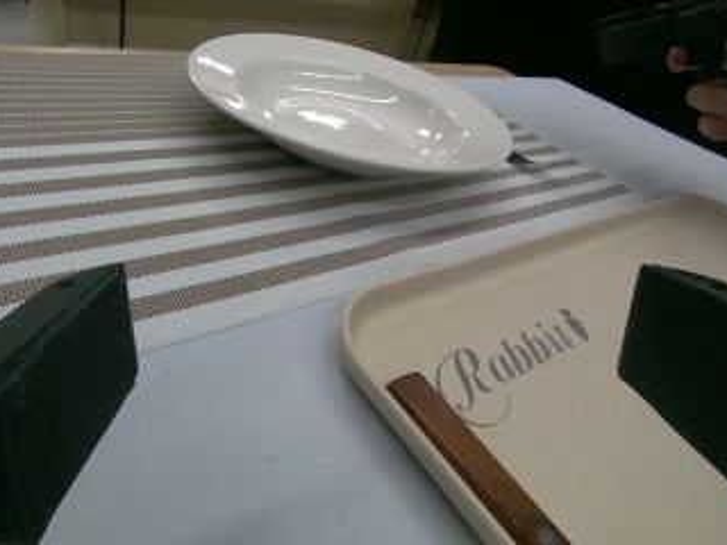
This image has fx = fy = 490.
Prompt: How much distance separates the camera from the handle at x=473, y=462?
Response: 5.9 inches

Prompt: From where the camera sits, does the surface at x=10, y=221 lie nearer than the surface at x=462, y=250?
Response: yes

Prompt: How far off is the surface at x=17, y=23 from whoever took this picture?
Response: 86.3 inches

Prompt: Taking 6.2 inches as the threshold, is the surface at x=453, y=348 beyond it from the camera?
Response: yes

